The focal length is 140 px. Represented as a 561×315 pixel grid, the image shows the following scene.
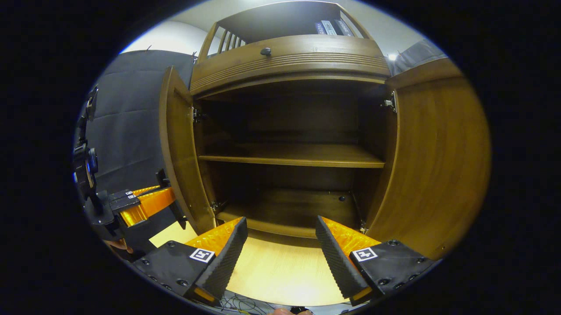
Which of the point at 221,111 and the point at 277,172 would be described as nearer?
the point at 221,111

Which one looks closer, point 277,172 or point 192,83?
point 192,83

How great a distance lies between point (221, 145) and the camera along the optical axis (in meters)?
0.496

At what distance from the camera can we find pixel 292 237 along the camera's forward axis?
1.640 ft

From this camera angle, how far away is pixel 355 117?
0.519 m

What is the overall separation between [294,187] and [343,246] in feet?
2.122

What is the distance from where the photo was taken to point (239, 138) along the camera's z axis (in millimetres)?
607

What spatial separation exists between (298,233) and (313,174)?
34.1cm

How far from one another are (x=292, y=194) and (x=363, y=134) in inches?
17.62

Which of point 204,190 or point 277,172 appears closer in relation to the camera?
point 204,190

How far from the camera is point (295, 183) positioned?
0.710 metres

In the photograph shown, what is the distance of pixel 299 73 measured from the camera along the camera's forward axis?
247mm

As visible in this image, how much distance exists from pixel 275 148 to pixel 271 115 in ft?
0.821

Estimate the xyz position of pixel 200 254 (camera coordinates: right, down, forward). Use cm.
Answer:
(-5.3, 7.0, 6.1)

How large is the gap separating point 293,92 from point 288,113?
5.97 inches

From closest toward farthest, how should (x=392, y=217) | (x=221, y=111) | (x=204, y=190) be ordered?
(x=392, y=217) → (x=204, y=190) → (x=221, y=111)

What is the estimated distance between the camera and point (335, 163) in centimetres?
29.1

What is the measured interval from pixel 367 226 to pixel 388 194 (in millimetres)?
148

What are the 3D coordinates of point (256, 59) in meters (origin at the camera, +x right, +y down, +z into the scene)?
(-0.062, -0.281, 0.253)

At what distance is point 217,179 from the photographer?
0.491 metres

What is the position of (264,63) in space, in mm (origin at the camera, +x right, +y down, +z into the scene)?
(-40, -260, 252)

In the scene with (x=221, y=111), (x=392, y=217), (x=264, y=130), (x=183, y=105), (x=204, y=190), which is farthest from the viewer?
(x=264, y=130)

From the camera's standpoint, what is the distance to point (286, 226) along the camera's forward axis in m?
0.441
